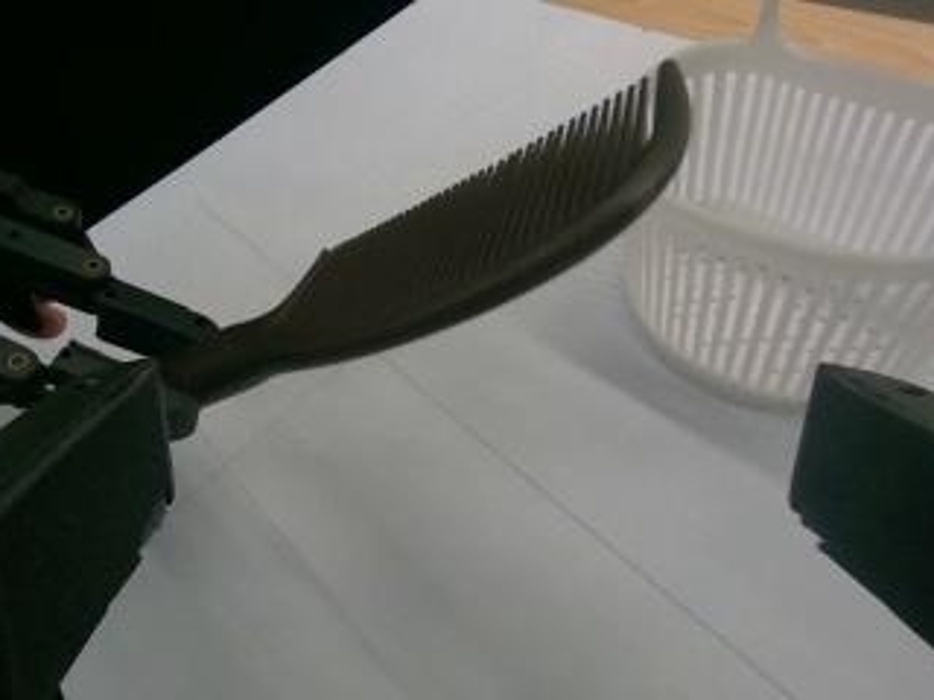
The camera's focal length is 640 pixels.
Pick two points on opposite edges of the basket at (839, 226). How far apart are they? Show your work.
Real size: about 12.3 cm
Edge pixels: (792, 402), (870, 70)
Size in pixels = sqrt((870 - 792)^2 + (402 - 70)^2) = 341 px
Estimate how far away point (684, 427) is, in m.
0.262
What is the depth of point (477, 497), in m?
0.268
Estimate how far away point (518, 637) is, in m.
0.232
